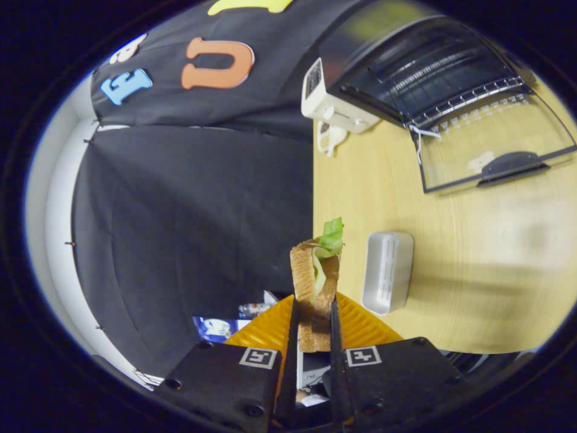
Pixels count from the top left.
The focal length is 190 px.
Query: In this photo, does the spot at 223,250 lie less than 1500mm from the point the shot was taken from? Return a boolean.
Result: True
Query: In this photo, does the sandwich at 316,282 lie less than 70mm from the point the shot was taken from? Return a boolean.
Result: False
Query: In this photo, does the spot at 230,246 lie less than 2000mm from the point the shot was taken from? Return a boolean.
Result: True
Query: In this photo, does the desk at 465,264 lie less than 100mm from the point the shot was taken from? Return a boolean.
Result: False
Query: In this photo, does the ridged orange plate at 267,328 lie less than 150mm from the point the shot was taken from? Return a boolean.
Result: True
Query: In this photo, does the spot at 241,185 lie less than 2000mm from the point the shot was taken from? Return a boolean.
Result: True
